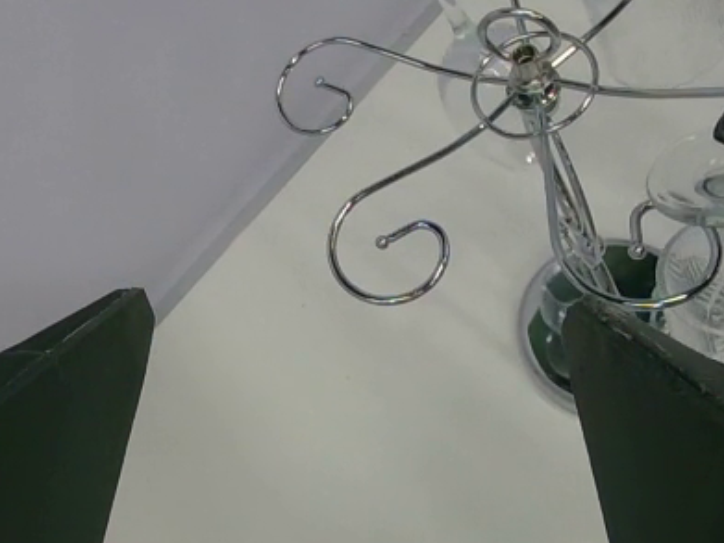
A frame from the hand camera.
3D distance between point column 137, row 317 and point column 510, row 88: 225 mm
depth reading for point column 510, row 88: 318 mm
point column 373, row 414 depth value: 632 mm
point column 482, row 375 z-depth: 609 mm
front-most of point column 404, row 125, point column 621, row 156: point column 621, row 156
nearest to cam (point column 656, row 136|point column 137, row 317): point column 137, row 317
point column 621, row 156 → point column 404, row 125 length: 221 mm
